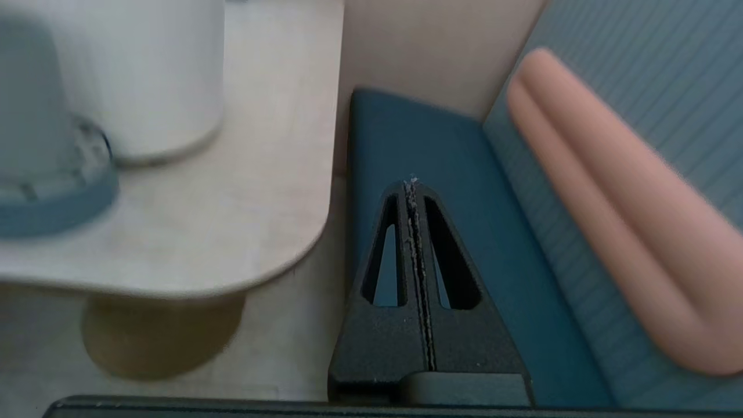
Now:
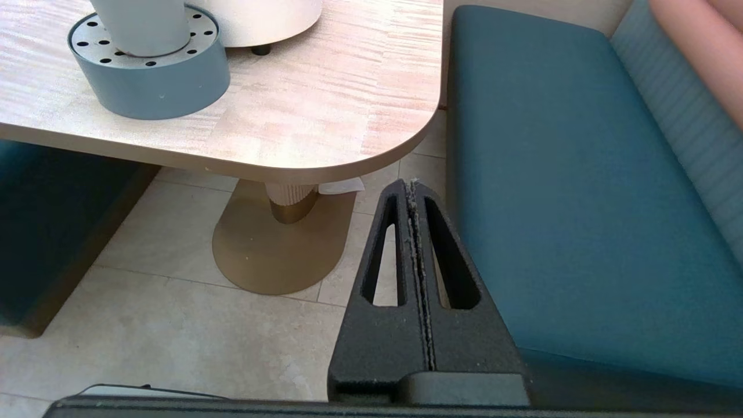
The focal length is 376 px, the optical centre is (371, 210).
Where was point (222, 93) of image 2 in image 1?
[109, 208]
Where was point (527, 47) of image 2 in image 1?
[415, 130]
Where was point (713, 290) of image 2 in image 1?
[563, 349]
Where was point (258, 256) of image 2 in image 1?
[141, 336]
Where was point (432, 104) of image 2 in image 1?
[323, 217]
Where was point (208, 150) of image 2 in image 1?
[91, 275]
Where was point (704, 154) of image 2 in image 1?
[553, 230]
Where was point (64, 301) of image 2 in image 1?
out of view
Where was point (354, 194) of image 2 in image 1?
hidden
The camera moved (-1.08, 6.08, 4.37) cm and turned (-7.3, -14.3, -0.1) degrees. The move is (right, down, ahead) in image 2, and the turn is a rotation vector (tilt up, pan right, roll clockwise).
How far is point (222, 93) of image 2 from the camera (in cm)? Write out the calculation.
Match in image 1: (109, 208)
Lens distortion: small
Without the rotation = (109, 208) rotated by (7.3, 14.3, 0.1) degrees = (229, 162)
Shift in y = 162 − 93 = 69 px
Pixels from centre = 162 − 210 = -48 px
Depth = (focal length × move down − pixels from centre × move ahead) / shift = (376 × 6.08 − (-48) × 4.37) / 69 = (2286.08 − (-209.76)) / 69 = 2495.84 / 69 = 36.2 cm
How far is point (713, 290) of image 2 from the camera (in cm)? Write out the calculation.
Match in image 1: (563, 349)
Lens distortion: small
Without the rotation = (563, 349) rotated by (7.3, 14.3, 0.1) degrees = (689, 317)
Shift in y = 317 − 290 = 27 px
Pixels from centre = 317 − 210 = 107 px
Depth = (focal length × move down − pixels from centre × move ahead) / shift = (376 × 6.08 − 107 × 4.37) / 27 = (2286.08 − 467.59) / 27 = 1818.49 / 27 = 67.4 cm
